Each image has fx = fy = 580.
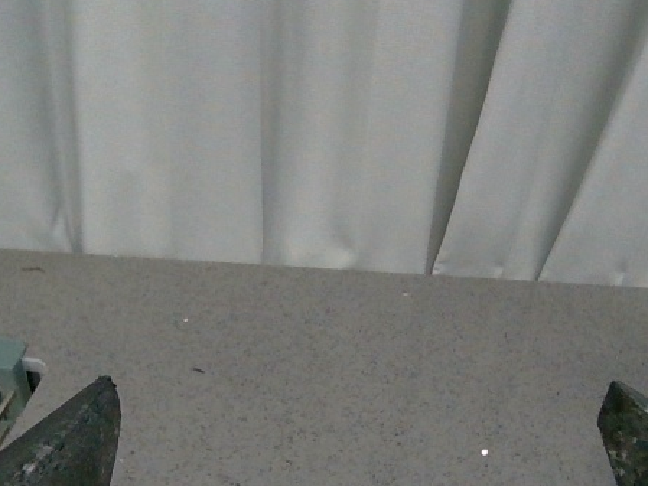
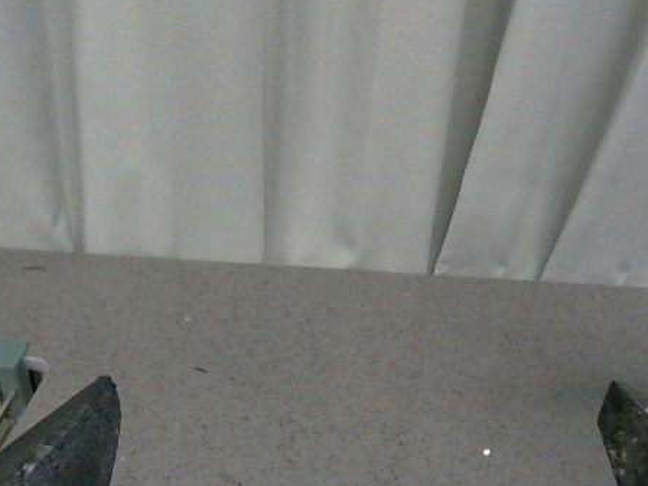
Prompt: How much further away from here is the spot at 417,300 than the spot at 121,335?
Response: 91 mm

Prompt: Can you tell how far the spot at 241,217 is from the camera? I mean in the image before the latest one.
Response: 636 mm

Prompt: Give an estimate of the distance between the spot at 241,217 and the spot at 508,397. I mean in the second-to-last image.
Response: 330 mm

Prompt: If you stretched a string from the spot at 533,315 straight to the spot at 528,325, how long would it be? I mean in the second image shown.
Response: 21 mm

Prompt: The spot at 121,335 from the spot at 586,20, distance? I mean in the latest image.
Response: 516 mm

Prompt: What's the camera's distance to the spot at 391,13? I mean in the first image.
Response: 538 mm

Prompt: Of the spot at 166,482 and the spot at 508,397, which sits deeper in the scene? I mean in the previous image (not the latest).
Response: The spot at 508,397

